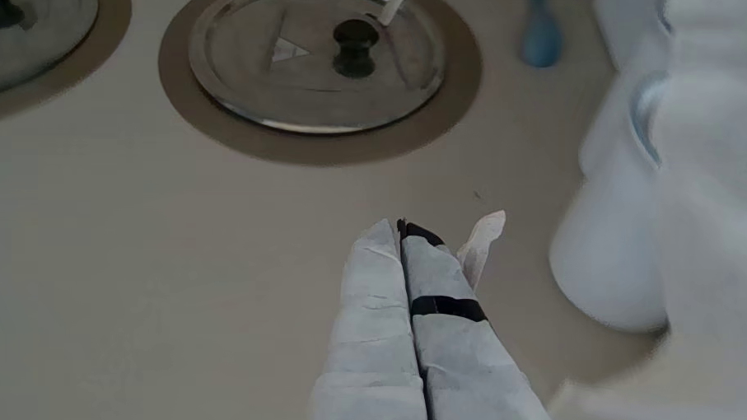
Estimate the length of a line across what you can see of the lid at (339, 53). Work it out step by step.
True size ≈ 24.3 cm
Opposite edges: (189, 53), (444, 53)
Size in pixels = 444 − 189 = 255 px
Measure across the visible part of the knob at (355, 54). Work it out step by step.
True size ≈ 5.6 cm
Opposite edges: (355, 77), (356, 19)
Size in pixels = √((356 − 355)² + (77 − 19)²) = 58 px
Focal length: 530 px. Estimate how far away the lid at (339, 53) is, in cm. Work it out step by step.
Depth = focal length × true size ÷ size in pixels = 530 × 24.3 ÷ 255 = 50.5 cm
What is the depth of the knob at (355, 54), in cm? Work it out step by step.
Depth = focal length × true size ÷ size in pixels = 530 × 5.6 ÷ 58 = 51.2 cm
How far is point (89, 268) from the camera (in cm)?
37.1
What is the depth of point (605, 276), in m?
0.330
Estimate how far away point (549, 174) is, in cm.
42.7
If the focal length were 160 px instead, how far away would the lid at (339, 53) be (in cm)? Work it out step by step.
Depth = focal length × true size ÷ size in pixels = 160 × 24.3 ÷ 255 = 15.2 cm
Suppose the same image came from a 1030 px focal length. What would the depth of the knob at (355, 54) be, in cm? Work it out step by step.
Depth = focal length × true size ÷ size in pixels = 1030 × 5.6 ÷ 58 = 99.4 cm
